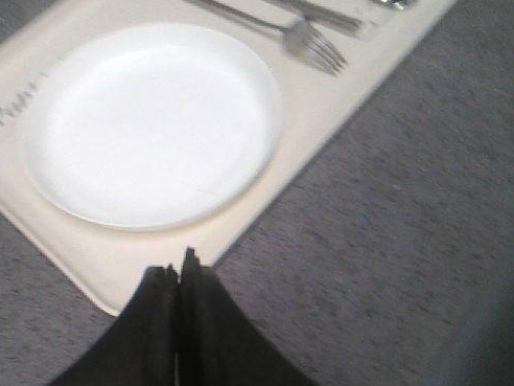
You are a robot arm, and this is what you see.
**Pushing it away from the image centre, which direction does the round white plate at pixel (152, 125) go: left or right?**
left

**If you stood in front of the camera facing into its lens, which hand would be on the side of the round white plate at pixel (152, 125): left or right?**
right

